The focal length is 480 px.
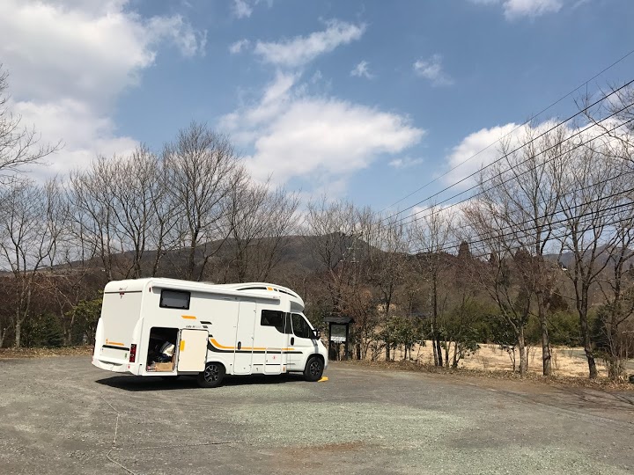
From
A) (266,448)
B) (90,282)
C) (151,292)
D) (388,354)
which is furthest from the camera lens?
(90,282)

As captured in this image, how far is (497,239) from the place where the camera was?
1930cm

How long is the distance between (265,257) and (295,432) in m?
22.9

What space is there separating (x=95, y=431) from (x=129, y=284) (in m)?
5.28

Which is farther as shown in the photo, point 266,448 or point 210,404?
point 210,404

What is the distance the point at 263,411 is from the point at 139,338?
12.5 ft

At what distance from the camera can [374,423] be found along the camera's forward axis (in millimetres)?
8758

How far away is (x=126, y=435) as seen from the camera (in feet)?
23.6

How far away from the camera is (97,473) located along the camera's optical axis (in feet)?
17.6

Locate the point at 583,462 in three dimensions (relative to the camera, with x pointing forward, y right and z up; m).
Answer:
(6.65, 3.72, -3.14)

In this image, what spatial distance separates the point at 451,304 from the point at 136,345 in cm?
1732

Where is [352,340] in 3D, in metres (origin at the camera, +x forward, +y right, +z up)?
(25.14, 1.88, -5.46)

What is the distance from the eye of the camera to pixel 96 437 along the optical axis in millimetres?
6996

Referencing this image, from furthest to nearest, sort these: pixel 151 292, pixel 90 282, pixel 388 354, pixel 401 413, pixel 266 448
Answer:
1. pixel 90 282
2. pixel 388 354
3. pixel 151 292
4. pixel 401 413
5. pixel 266 448

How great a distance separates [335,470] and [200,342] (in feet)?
24.0

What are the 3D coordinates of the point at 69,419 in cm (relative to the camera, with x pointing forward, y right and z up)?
(810, -422, -309)

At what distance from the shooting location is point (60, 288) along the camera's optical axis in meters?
27.6

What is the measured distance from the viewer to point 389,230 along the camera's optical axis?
27.8 m

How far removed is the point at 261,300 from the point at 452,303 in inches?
543

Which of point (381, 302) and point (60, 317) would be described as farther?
point (60, 317)

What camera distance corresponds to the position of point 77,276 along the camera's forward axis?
85.9 ft

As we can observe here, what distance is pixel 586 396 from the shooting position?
1349cm

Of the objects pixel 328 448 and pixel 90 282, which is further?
pixel 90 282
